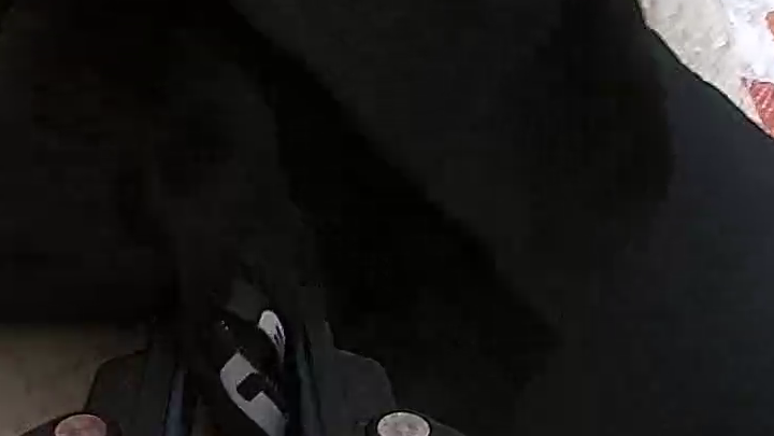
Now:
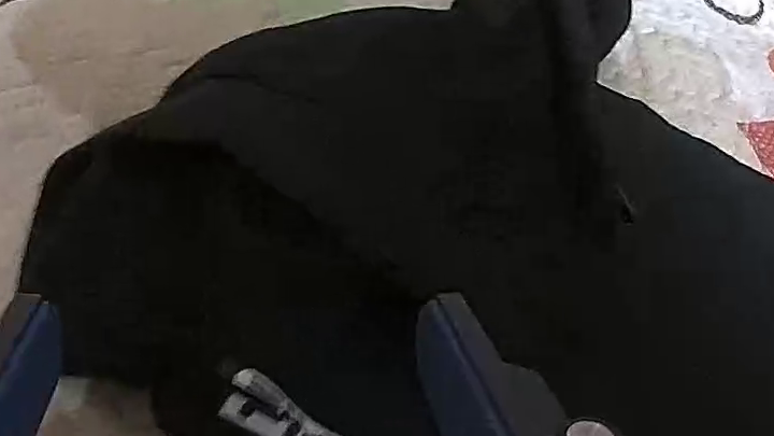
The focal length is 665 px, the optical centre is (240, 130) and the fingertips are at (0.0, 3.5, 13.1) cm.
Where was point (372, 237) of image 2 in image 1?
[378, 111]
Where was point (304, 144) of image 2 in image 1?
out of view
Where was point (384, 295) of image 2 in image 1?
[377, 205]
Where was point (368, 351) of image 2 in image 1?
[343, 284]
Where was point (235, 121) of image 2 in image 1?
out of view
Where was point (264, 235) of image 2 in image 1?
[243, 110]
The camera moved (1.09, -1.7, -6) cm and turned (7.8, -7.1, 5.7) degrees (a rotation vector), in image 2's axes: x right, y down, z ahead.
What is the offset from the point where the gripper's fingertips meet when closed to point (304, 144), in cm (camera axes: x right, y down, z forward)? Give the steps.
In image 1: out of view, so can't triangulate
Depth ≈ 20.0 cm
Right of the camera = (x − centre x) × depth ÷ focal length = (304 − 240) × 20.0 ÷ 665 = 1.9 cm
Down from the camera = (y − centre y) × depth ÷ focal length = (144 − 130) × 20.0 ÷ 665 = 0.4 cm
Offset = (right, down, depth) − fingertips = (1.9, 0.4, 20.0) − (0.0, 3.5, 13.1) = (1.9, -3.1, 6.9) cm
If I closed now, would that point be between the fingertips? no
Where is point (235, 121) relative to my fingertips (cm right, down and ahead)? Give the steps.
In image 1: out of view, so can't triangulate
Depth ≈ 19.9 cm
Right of the camera = (x − centre x) × depth ÷ focal length = (235 − 240) × 19.9 ÷ 665 = -0.1 cm
Down from the camera = (y − centre y) × depth ÷ focal length = (121 − 130) × 19.9 ÷ 665 = -0.3 cm
Offset = (right, down, depth) − fingertips = (-0.1, -0.3, 19.9) − (0.0, 3.5, 13.1) = (-0.1, -3.8, 6.8) cm
If I closed now, would that point be between the fingertips? no
